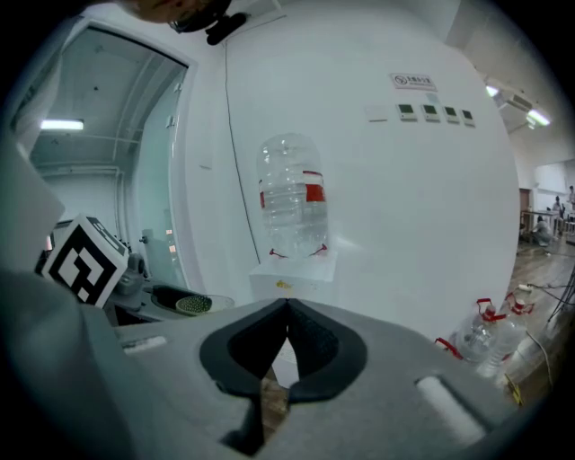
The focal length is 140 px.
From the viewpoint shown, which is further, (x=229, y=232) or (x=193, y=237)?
(x=229, y=232)

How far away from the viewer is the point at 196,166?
2.359 ft

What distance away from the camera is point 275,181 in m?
0.429

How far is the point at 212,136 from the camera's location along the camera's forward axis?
797mm

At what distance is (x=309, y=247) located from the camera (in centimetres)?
48.1

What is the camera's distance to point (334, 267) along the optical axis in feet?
1.430

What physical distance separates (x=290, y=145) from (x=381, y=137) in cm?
42.8

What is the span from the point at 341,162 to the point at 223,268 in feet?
3.185

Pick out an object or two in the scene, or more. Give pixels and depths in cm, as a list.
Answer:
- dispenser (292,279): 40.9 cm

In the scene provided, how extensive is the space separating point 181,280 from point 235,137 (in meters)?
0.960

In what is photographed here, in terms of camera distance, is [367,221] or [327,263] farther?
[367,221]

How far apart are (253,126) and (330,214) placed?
67.7 cm

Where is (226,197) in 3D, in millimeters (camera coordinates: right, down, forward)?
(-396, -210, 812)

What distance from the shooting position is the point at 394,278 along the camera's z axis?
20.58 inches

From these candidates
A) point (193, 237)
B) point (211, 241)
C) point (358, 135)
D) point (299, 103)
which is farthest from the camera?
point (211, 241)

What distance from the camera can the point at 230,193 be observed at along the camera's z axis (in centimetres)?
79.6

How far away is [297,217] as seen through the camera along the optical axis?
0.432 m

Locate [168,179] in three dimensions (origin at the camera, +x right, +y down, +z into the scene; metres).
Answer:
(-0.694, -0.293, 0.603)
